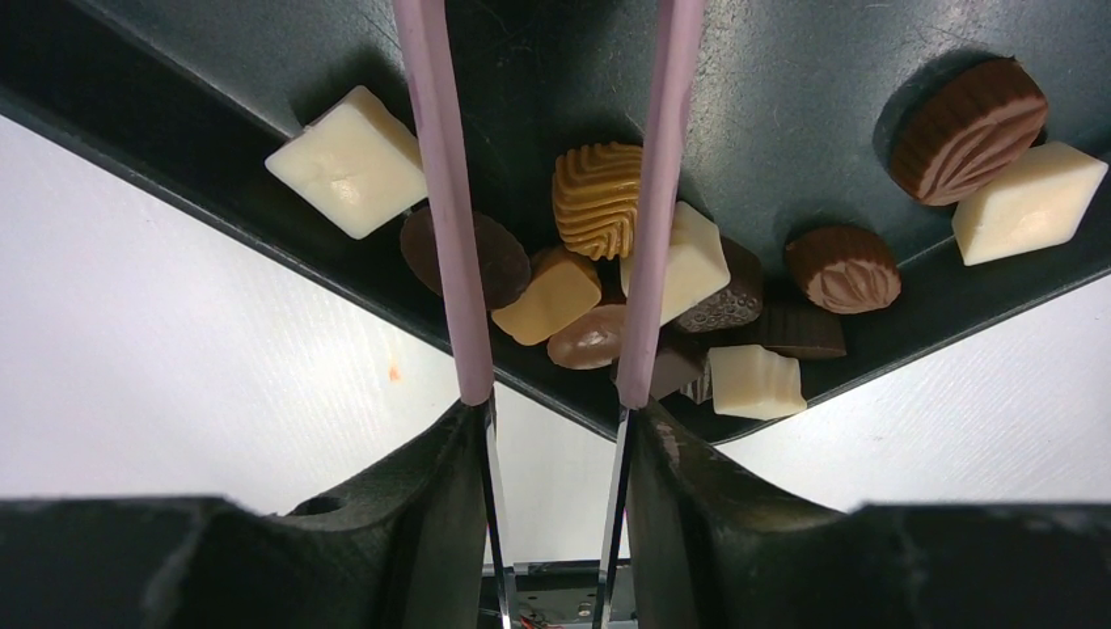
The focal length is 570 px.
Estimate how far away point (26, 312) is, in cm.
17.8
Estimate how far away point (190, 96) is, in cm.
12.5
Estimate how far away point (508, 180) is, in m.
0.150
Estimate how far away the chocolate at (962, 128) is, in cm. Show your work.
True size: about 2.4 cm
Edges: (935, 95), (998, 172)
Size in the image = sqrt((998 - 935)^2 + (172 - 95)^2) = 99 px
Depth = focal length * true size / size in the image = 570 * 2.4 / 99 = 13.8 cm
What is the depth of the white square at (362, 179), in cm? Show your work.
True size: about 2.7 cm
Edges: (315, 121), (393, 217)
Size in the image = sqrt((393 - 315)^2 + (217 - 121)^2) = 124 px
Depth = focal length * true size / size in the image = 570 * 2.7 / 124 = 12.4 cm
